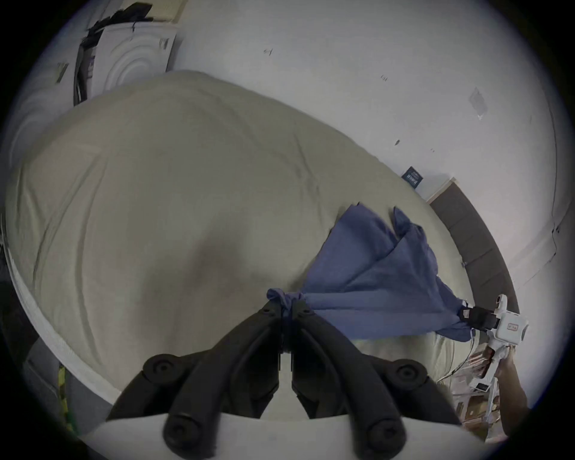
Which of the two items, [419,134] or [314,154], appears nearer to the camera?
[314,154]

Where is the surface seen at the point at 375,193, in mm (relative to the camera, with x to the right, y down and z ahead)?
(274, -118, 477)

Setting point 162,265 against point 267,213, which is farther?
point 267,213

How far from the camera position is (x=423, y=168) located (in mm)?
963

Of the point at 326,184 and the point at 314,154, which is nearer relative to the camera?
the point at 326,184

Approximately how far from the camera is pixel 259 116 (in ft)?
1.44

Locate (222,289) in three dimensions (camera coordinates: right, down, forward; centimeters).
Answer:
(-6.1, 5.5, 14.6)

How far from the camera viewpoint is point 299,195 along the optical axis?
0.28 metres

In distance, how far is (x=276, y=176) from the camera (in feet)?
0.92

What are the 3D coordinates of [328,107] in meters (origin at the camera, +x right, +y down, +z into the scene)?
(0.238, -0.727, 0.810)

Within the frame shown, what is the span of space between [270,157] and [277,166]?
2.7cm

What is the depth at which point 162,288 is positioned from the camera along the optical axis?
11.9cm

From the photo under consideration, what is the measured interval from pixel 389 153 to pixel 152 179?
49.59 inches

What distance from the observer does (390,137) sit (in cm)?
87.0

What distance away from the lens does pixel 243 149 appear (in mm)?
286

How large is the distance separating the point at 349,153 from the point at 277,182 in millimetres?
509

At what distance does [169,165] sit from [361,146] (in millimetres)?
1108

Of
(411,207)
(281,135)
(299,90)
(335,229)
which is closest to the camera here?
(335,229)

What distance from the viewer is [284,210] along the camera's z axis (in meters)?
0.24

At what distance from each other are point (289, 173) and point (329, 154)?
252mm

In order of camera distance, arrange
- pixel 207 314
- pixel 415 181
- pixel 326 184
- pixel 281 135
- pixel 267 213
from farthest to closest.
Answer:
pixel 415 181 > pixel 281 135 > pixel 326 184 > pixel 267 213 > pixel 207 314

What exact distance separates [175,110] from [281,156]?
0.976 ft

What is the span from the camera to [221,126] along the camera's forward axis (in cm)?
30.9
